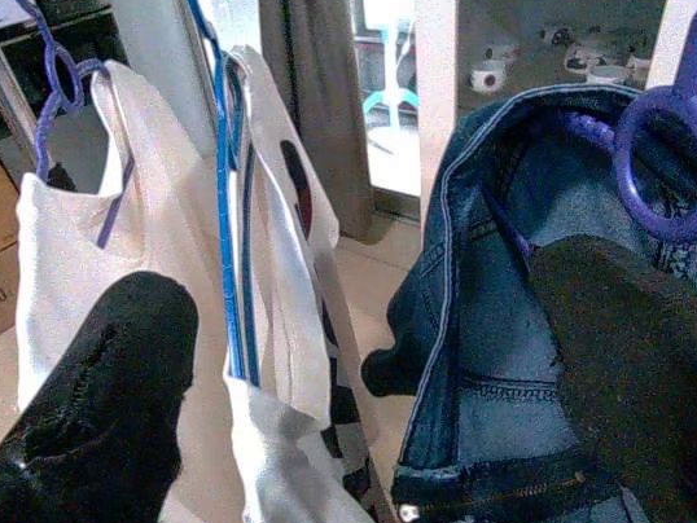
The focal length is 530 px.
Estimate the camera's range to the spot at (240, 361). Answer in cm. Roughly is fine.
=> 17 centimeters
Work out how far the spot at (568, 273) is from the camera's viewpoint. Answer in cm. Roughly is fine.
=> 9 centimeters
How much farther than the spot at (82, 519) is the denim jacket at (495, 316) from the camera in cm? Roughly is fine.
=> 21 centimeters
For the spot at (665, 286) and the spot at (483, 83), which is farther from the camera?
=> The spot at (483, 83)
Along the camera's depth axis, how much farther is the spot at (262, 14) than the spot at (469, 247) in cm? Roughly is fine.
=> 90 centimeters
